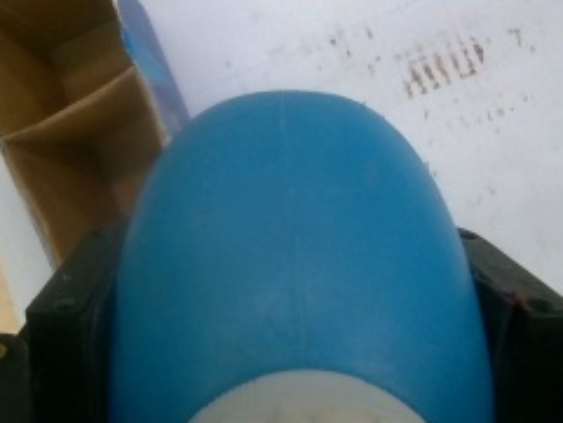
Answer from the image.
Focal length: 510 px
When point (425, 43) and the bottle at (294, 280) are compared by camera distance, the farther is point (425, 43).
